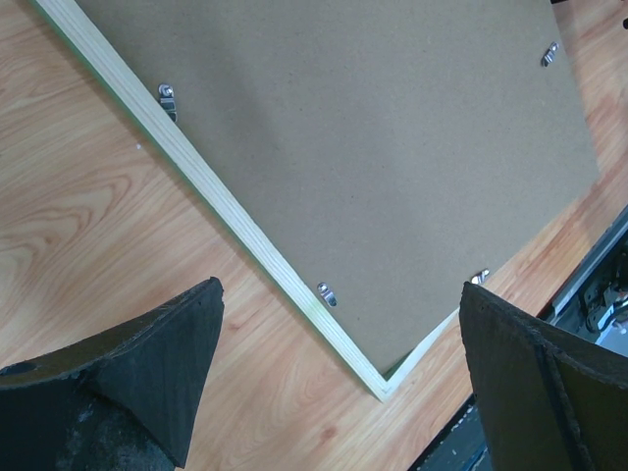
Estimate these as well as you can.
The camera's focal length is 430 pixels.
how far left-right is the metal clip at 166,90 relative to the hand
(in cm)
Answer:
Approximately 10.6 centimeters left.
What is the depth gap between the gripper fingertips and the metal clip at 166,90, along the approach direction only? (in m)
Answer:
About 0.149 meters, forward only.
